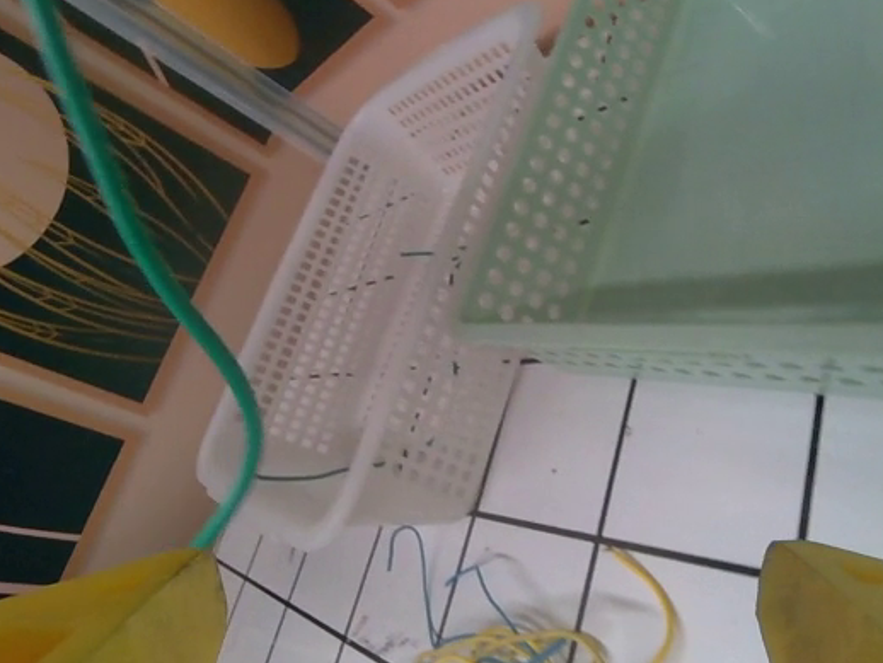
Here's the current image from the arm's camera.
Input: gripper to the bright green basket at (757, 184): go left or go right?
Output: right
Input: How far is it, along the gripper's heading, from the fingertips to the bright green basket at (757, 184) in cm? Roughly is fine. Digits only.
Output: 27
